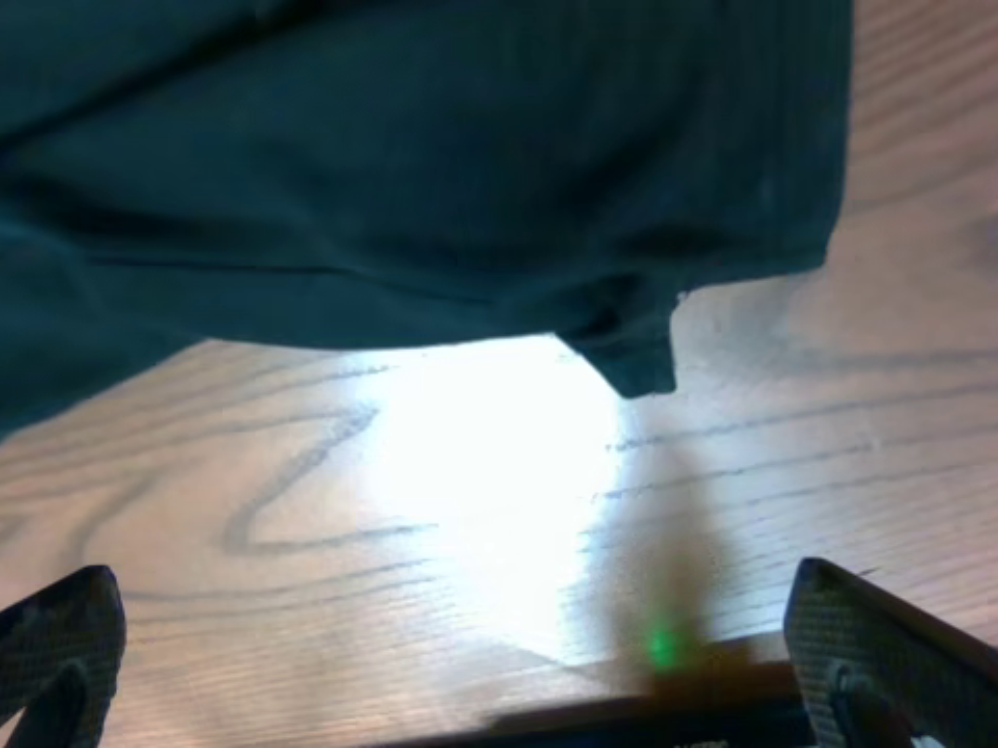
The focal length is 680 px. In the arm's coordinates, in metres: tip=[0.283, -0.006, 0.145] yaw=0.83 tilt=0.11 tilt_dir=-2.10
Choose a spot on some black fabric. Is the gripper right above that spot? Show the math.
Black fabric: pixel (115, 179)
Going straight down, the gripper lands at: (497, 287)
Error right in the image ≈ -0.130 m
Error up in the image ≈ 0.032 m
Image right, in the arm's axes = (cos(yaw), sin(yaw)) = (cos(0.83), sin(0.83)) = (0.675, 0.738)
Image up, in the arm's axes = (-sin(yaw), cos(yaw)) = (-0.738, 0.675)
Move = error right × image right + error up × image up = -0.130 × (0.675, 0.738) + 0.032 × (-0.738, 0.675) = (-0.111, -0.074) m
Target = tip + move = (0.283, -0.006) + (-0.111, -0.074) = (0.172, -0.080) m
Distance to move = √((-0.111)² + (-0.074)²) = 0.133 m
Lined up (within 0.02 m)? 0.133 ≥ 0.02, so no
